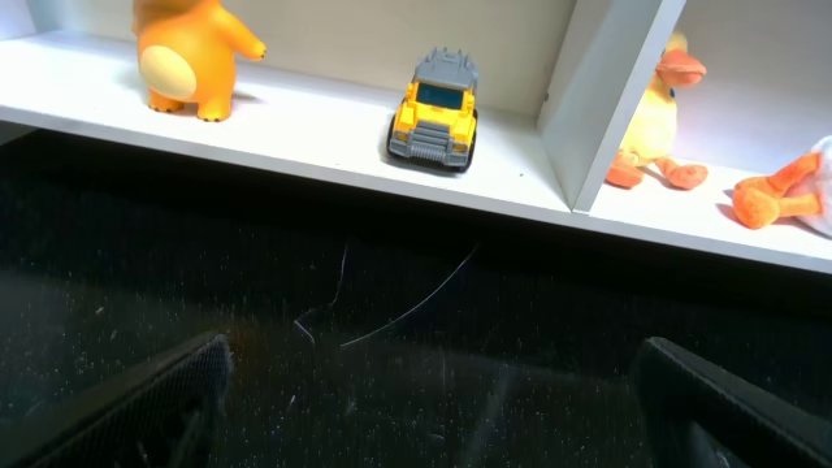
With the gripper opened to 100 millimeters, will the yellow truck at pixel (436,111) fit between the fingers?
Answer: yes
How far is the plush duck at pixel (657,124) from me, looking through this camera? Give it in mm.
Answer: 345 millimeters
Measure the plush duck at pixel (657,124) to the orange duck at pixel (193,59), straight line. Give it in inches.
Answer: 14.2 inches
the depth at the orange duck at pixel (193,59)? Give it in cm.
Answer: 29.2 centimeters
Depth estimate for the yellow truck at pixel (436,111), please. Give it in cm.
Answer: 28.5 centimeters
